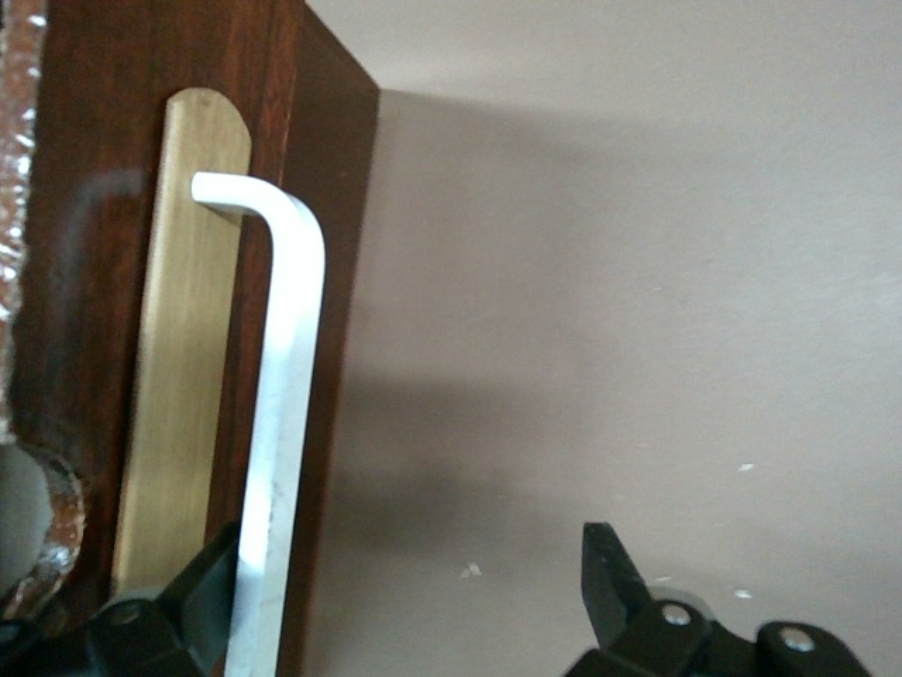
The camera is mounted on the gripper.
**Question:** Where's the handle relative to the claw, left or right?
**Answer:** Left.

**Question:** For the gripper to line up with the handle, what vertical move in the end effector's frame is needed? A rough figure will do.
**Answer:** 0.09 m up.

